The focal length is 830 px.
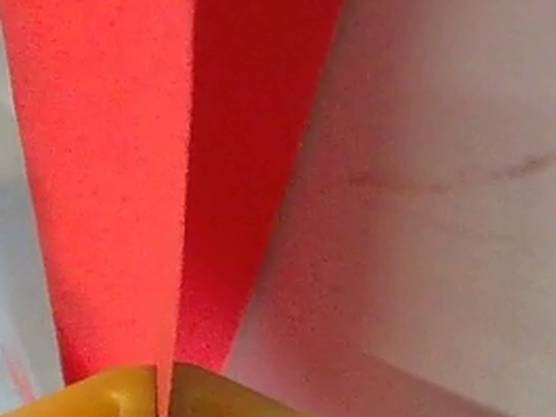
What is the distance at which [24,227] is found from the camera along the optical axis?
19.8 cm

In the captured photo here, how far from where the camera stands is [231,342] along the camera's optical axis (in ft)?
0.420

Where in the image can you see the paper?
(170,72)

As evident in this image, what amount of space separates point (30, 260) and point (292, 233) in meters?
0.112

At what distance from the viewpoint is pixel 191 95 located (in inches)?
3.62

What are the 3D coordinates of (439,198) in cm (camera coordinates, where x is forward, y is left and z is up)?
(8.9, -1.6, 0.1)

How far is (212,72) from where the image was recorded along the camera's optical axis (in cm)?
9.0

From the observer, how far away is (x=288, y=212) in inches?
4.35

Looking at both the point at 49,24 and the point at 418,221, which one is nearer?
the point at 418,221

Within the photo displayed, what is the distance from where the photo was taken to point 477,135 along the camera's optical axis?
8.2 cm

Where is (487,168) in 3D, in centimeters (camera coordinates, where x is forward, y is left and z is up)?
(8.3, -2.0, 0.4)

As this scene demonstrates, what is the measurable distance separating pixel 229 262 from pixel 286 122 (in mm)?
26

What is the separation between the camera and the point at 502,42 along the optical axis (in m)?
0.076

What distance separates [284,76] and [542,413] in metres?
0.044

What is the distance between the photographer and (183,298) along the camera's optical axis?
0.385 ft

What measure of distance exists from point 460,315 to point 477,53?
0.030 metres
